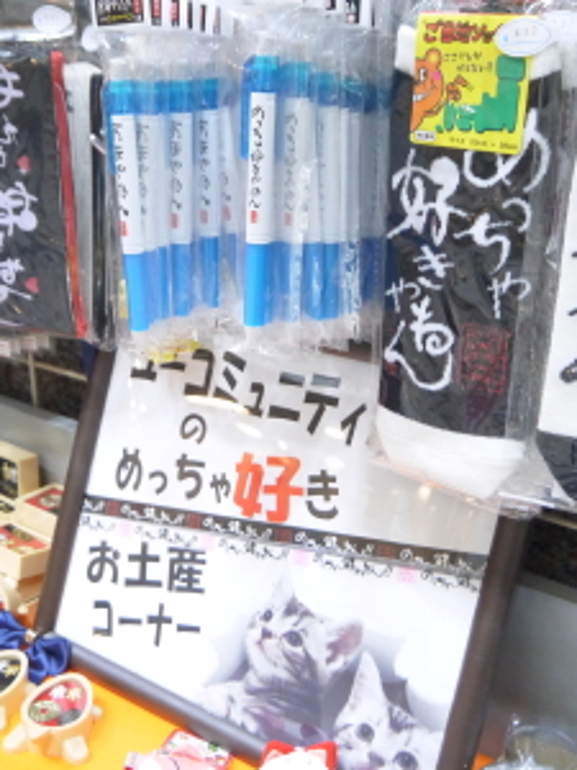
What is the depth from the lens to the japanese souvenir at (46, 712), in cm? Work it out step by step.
Opposite edges: (5, 750), (87, 678)
Physical size across the line of sight ≈ 7.2 cm
Size in the image = √((87 − 5)² + (750 − 678)²) = 109 px
Focal length ≈ 830 px
Depth = focal length × physical size / size in the image = 830 × 7.2 / 109 = 54.8 cm
